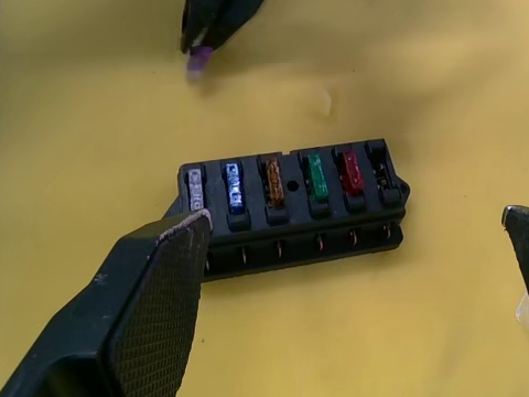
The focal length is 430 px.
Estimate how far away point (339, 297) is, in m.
0.181
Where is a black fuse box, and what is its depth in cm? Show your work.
Pixel: (309, 222)
Endpoints: (281, 154), (296, 265)
Size in the image = √((296 − 281)² + (265 − 154)²) = 112 px
Physical size ≈ 4.8 cm
Depth = focal length × physical size / size in the image = 430 × 4.8 / 112 = 18.4 cm
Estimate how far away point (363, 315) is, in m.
0.178
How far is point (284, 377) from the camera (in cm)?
16.4
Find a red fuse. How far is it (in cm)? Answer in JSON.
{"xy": [353, 180], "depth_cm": 17.7}
